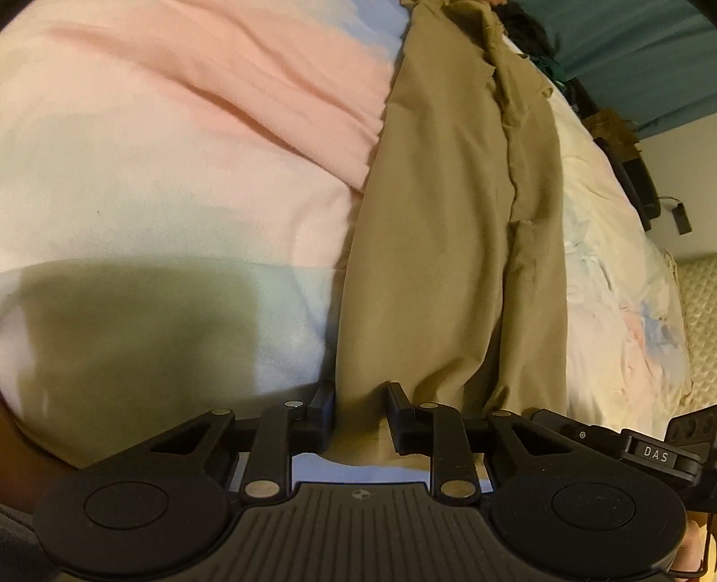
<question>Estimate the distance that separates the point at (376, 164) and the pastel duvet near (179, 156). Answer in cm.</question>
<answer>10.4 centimeters.</answer>
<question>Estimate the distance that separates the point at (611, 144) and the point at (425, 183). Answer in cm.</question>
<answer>180.2 centimeters.</answer>
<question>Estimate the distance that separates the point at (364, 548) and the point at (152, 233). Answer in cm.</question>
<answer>13.5 centimeters.</answer>
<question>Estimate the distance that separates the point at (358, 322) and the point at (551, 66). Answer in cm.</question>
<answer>138.3 centimeters.</answer>
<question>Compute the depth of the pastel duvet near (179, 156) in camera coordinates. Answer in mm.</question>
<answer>127 millimeters.</answer>
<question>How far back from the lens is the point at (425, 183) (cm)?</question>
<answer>18.3 centimeters.</answer>
